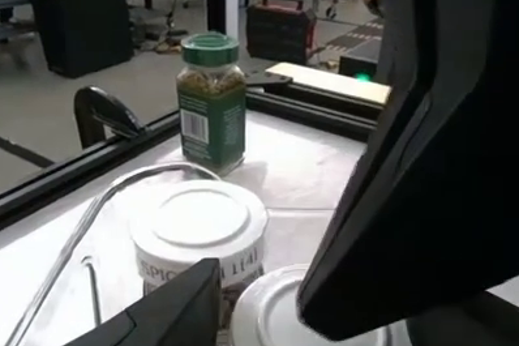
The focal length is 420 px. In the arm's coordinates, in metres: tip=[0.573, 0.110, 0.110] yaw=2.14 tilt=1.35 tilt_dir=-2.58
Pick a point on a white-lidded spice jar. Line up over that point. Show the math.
White-lidded spice jar: at (202, 221)
Where the gripper would land: below the picture
Offset right in the picture ≈ -0.032 m
Offset up in the picture ≈ 0.019 m
Picture right, in the arm's axes = (cos(yaw), sin(yaw)) = (cos(2.14), sin(2.14)) = (-0.539, 0.842)
Picture up, in the arm's axes = (-sin(yaw), cos(yaw)) = (-0.842, -0.539)
Move = offset right × picture right + offset up × picture up = -0.032 × (-0.539, 0.842) + 0.019 × (-0.842, -0.539) = (0.001, -0.037) m
New position = tip + move = (0.573, 0.110) + (0.001, -0.037) = (0.574, 0.073) m
Distance to move = √(0.001² + (-0.037)²) = 0.037 m
Lined up before moving (within 0.02 m)? 0.037 ≥ 0.02, so no
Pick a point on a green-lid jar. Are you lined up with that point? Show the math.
Green-lid jar: at (211, 77)
Where the gripper would land: below the picture
Offset right in the picture ≈ -0.058 m
Offset up in the picture ≈ 0.239 m
Picture right, in the arm's axes = (cos(yaw), sin(yaw)) = (cos(2.14), sin(2.14)) = (-0.539, 0.842)
Picture up, in the arm's axes = (-sin(yaw), cos(yaw)) = (-0.842, -0.539)
Move = offset right × picture right + offset up × picture up = -0.058 × (-0.539, 0.842) + 0.239 × (-0.842, -0.539) = (-0.170, -0.178) m
New position = tip + move = (0.573, 0.110) + (-0.170, -0.178) = (0.403, -0.068) m
Distance to move = √((-0.170)² + (-0.178)²) = 0.246 m
Lined up (within 0.02 m)? 0.246 ≥ 0.02, so no
